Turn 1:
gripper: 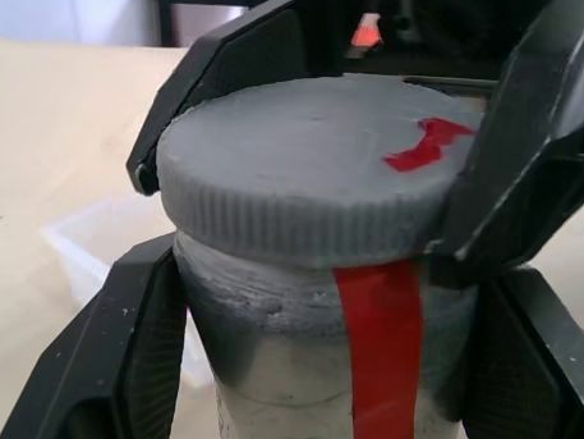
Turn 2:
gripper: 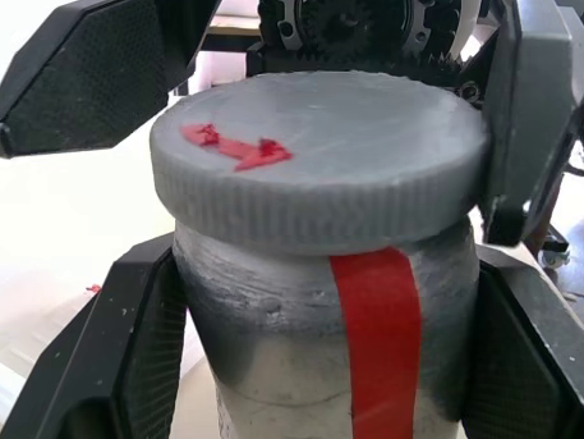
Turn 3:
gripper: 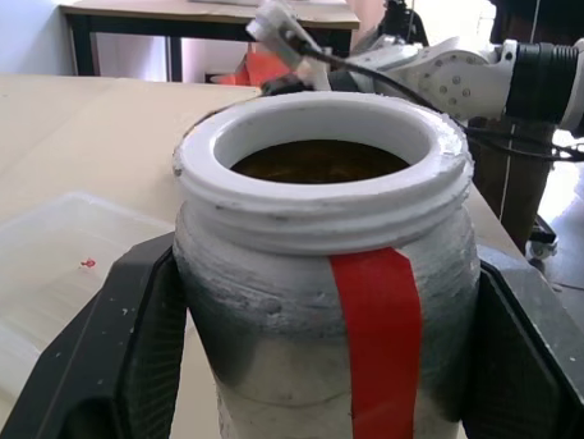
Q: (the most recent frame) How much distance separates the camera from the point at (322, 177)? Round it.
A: 9 centimetres
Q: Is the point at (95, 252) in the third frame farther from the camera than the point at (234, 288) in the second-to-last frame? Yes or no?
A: Yes
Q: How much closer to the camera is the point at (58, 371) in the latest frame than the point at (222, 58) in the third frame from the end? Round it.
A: 3 centimetres
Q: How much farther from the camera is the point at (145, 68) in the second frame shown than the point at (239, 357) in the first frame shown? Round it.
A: 3 centimetres
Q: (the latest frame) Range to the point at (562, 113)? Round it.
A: 36 centimetres
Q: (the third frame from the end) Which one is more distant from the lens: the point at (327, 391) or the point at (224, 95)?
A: The point at (224, 95)
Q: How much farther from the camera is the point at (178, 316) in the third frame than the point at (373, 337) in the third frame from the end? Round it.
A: 2 centimetres
